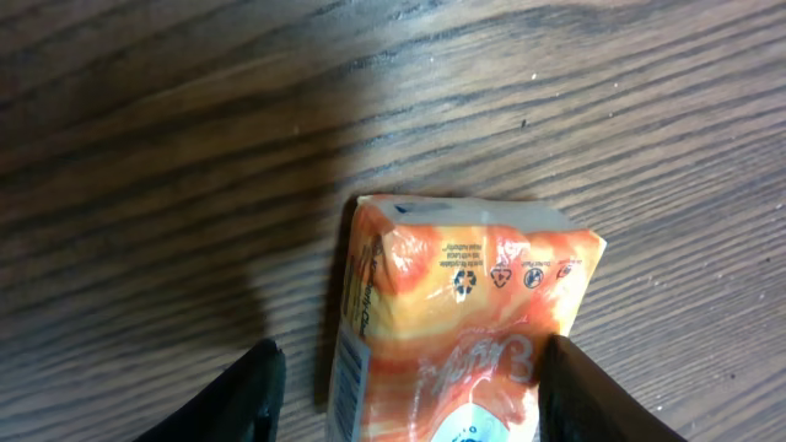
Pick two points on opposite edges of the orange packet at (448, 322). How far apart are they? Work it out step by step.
Actual size: about 5.0 cm
Endpoints: (341, 312), (566, 334)
Size in pixels = sqrt((566 - 341)^2 + (334 - 312)^2) = 226 px
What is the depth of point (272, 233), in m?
0.093
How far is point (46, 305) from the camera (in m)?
0.087
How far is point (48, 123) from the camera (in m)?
0.074
